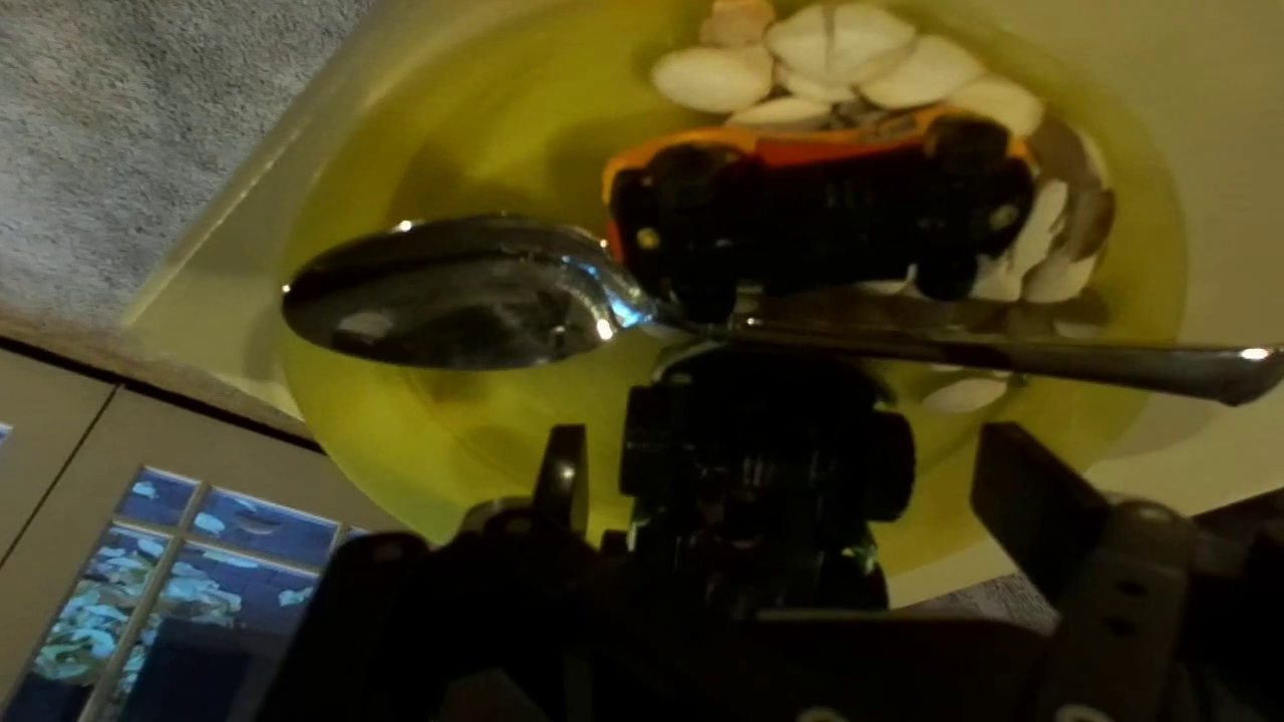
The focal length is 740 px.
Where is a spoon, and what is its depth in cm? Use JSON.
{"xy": [472, 296], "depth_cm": 14.3}
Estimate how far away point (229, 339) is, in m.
0.177
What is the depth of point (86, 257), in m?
1.639
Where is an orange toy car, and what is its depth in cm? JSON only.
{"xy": [824, 210], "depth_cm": 12.0}
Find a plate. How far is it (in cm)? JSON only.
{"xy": [452, 121], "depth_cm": 13.1}
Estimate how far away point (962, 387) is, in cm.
17.9
